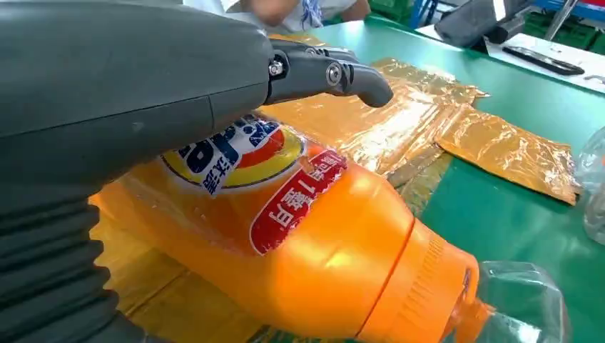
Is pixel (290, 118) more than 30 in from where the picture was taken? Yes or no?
no

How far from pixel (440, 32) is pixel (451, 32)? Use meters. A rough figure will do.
0.02 m

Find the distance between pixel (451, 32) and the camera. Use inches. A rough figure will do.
23 in

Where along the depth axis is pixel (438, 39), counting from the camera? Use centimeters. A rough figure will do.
59 cm

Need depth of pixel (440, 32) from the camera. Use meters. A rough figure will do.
0.59 m

